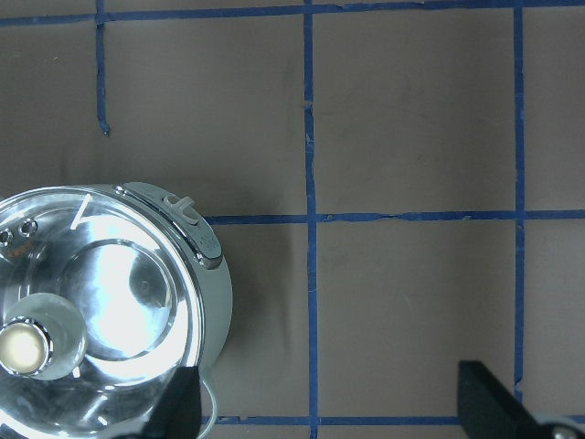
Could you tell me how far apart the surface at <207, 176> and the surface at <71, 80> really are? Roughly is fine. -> 194 mm
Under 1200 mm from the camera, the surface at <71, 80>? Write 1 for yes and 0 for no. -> 1
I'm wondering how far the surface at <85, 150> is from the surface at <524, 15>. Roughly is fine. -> About 522 mm, straight-line.
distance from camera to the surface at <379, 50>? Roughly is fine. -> 479 mm or so.
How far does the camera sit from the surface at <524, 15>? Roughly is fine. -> The surface at <524, 15> sits about 471 mm away.
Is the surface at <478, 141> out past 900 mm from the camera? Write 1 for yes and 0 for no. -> 0
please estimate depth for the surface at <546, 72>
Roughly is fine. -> The camera is 472 mm from the surface at <546, 72>.
